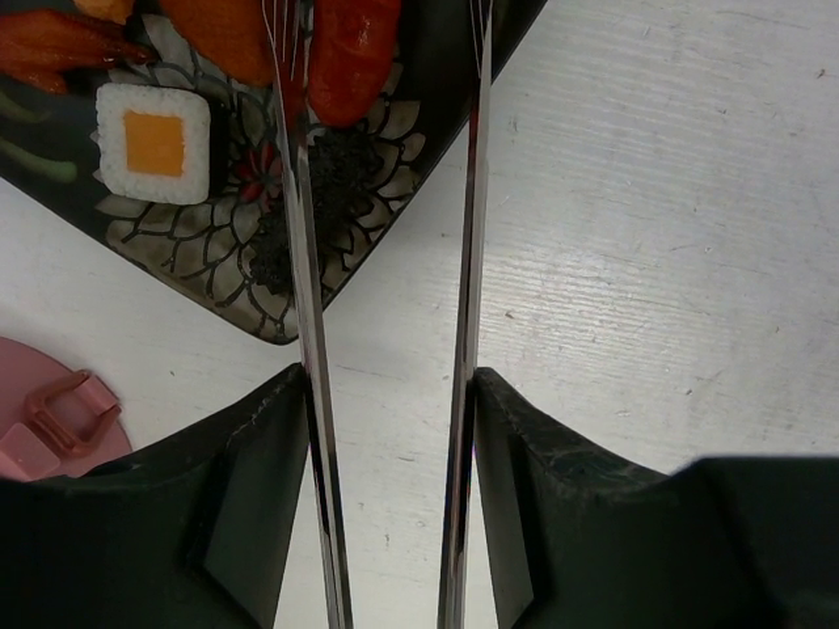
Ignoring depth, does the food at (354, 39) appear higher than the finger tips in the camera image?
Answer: Yes.
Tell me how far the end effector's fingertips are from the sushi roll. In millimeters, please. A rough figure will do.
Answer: 126 millimeters.
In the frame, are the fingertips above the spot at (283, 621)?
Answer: Yes.
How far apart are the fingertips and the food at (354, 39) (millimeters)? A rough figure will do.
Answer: I estimate 102 millimeters.
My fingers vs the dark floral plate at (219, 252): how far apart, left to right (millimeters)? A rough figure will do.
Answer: Approximately 75 millimeters left.
